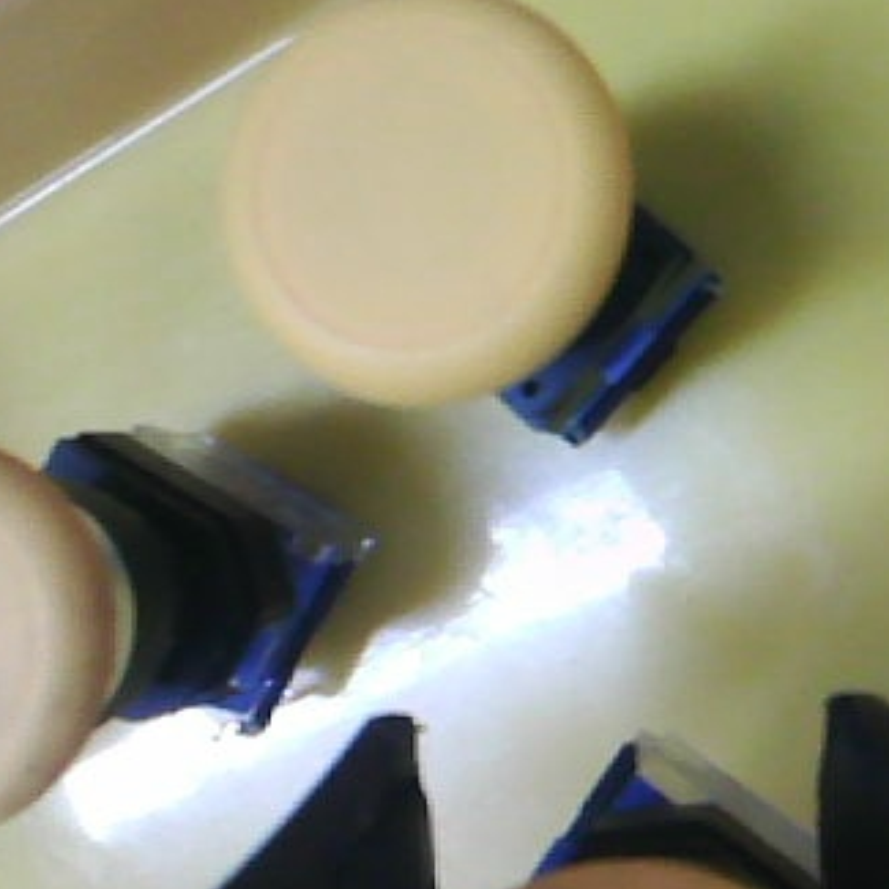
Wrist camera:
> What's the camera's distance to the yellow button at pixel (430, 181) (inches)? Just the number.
4.9
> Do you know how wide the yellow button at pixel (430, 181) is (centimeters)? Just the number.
3.9
